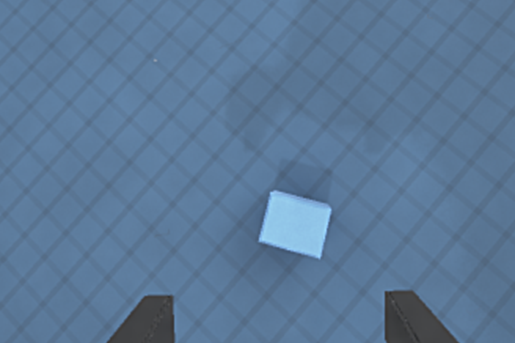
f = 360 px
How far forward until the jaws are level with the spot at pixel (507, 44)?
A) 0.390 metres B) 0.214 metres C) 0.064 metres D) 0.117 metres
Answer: D)
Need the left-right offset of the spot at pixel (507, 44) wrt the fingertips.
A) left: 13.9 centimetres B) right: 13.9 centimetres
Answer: B)
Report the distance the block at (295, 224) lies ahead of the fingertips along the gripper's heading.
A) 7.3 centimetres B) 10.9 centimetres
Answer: A)
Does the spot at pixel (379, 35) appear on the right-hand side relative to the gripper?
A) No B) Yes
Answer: B)
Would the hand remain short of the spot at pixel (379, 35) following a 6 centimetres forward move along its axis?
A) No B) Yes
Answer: B)
